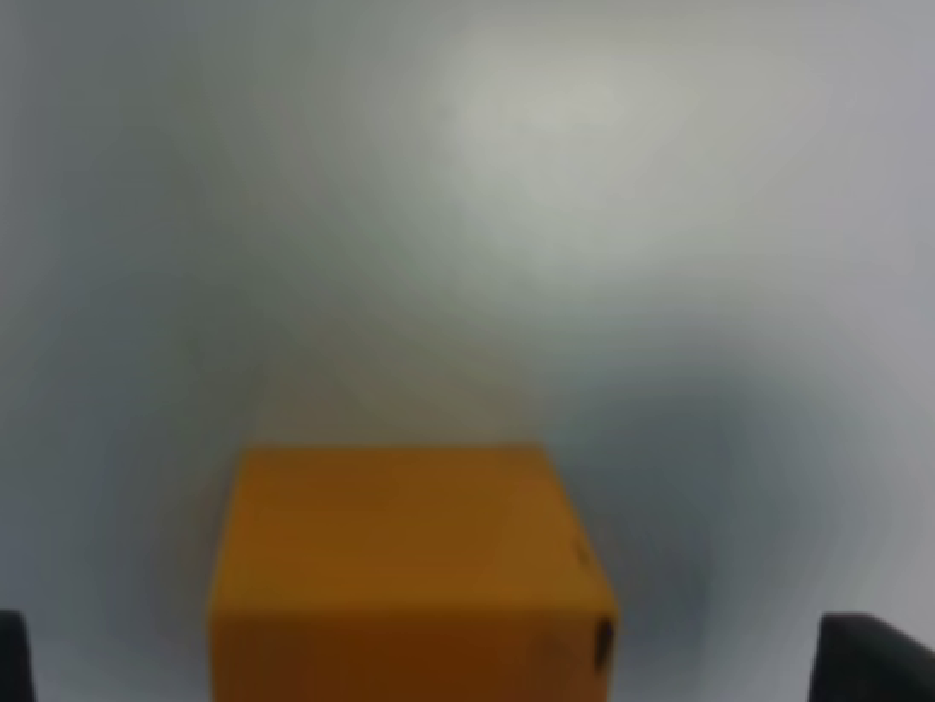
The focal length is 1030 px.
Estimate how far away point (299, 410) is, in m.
0.15
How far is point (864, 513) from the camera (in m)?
0.15
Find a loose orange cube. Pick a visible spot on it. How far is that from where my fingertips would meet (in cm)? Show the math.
Where the fingertips would meet: at (426, 648), depth ≈ 12.4 cm
Loose orange cube: at (408, 610), depth ≈ 11.0 cm
Forward = object depth − fingertip depth = 11.0 − 12.4 = -1.4 cm
Right of the fingertips ≈ -0.2 cm
Down from the fingertips ≈ -0.7 cm
Total distance = √(forward² + right² + down²) = √((-1.4)² + (-0.2)² + (-0.7)²) = 1.6 cm
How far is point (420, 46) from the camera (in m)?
0.13
